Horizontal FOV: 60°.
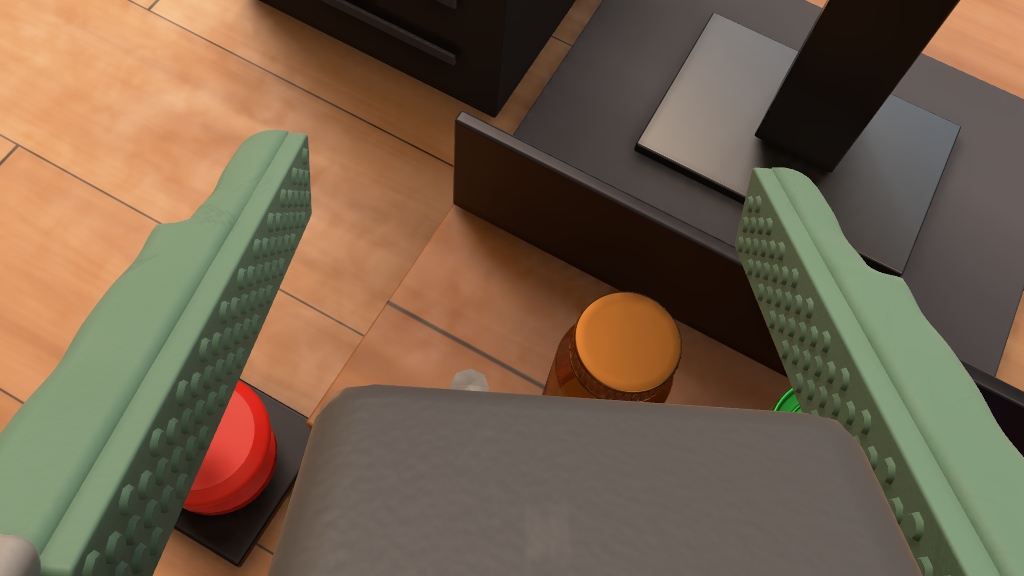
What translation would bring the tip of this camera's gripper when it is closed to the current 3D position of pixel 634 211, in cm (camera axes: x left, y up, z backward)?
(-5.3, 1.7, -23.9)

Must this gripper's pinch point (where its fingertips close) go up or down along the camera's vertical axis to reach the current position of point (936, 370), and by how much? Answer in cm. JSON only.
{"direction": "down", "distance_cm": 2.8}

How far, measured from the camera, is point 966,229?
2.058ft

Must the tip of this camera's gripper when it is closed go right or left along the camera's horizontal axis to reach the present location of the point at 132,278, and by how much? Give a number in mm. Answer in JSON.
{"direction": "left", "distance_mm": 52}

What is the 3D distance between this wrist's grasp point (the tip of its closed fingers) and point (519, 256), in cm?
31.4

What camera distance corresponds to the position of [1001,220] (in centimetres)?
63.2

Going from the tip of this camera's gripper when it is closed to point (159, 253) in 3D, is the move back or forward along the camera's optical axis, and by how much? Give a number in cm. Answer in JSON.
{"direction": "back", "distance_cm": 4.6}

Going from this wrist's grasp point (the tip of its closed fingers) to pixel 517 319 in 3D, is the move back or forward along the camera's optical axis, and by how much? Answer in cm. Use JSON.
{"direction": "forward", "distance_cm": 29.9}

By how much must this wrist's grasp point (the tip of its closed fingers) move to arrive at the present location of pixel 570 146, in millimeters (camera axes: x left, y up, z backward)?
(-38, 82, -465)

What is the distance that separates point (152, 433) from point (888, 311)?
0.10m

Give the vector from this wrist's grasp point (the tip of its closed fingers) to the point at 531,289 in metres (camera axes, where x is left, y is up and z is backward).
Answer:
(-0.007, -0.019, -0.307)

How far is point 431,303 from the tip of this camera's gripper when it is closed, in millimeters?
304

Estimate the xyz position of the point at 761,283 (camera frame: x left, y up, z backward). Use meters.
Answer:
(-0.043, 0.001, -0.154)

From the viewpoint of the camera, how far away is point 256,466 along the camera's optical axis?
483 millimetres

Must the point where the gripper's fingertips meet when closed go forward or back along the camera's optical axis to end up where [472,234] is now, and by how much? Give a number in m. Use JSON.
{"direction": "forward", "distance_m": 0.318}

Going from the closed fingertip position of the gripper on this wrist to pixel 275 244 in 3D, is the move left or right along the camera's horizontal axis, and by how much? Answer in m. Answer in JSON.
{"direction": "left", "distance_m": 0.040}

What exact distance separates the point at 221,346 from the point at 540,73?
0.58 m

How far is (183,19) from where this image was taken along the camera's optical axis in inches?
26.36

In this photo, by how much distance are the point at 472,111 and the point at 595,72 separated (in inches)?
3.77

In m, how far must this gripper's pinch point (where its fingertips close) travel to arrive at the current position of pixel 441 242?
0.32
